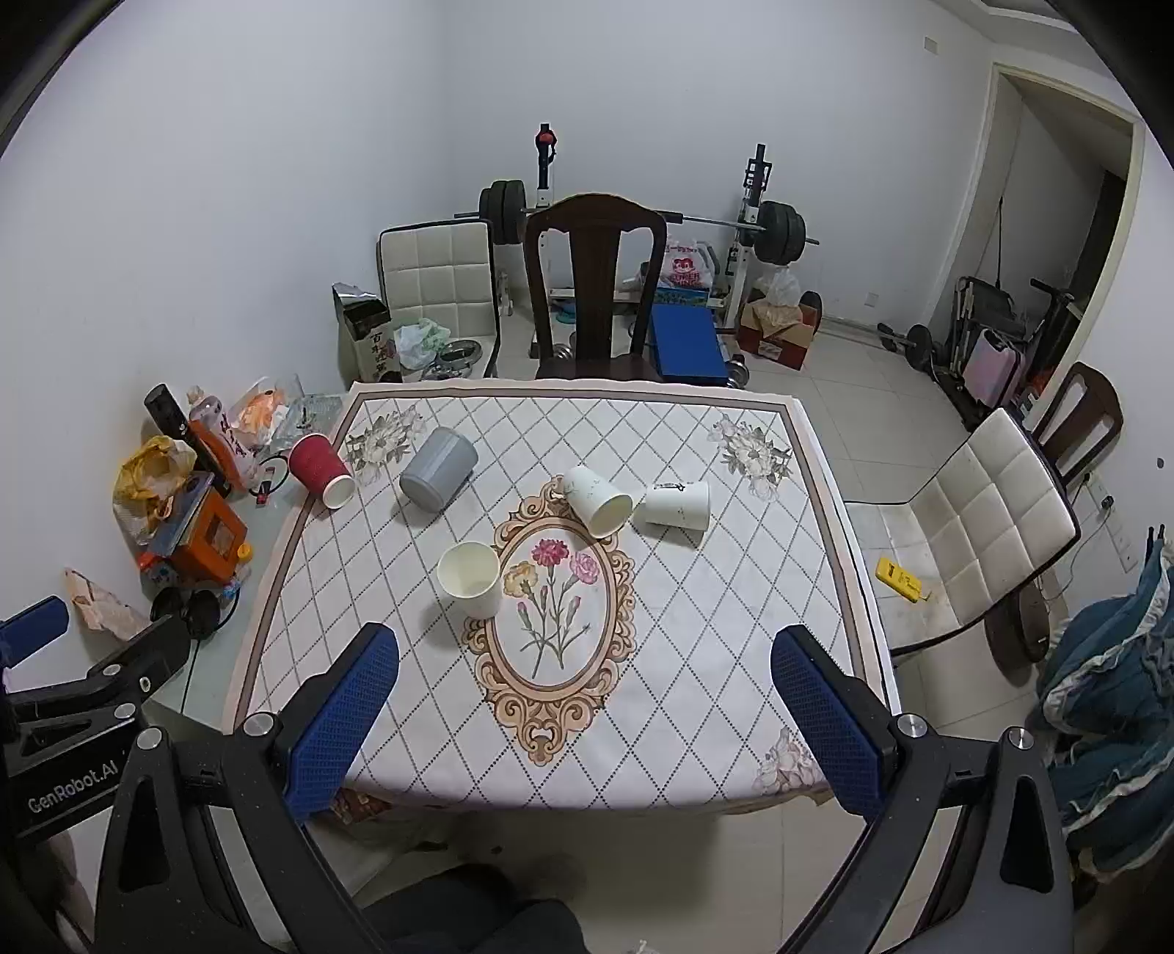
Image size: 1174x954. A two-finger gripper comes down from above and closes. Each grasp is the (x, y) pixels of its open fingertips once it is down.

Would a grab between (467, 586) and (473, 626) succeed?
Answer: Yes

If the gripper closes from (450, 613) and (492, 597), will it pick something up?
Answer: No

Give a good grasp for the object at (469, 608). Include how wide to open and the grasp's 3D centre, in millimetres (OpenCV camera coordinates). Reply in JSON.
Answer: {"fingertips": [[446, 612], [512, 589]], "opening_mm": 82, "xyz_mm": [-120, 118, 506]}

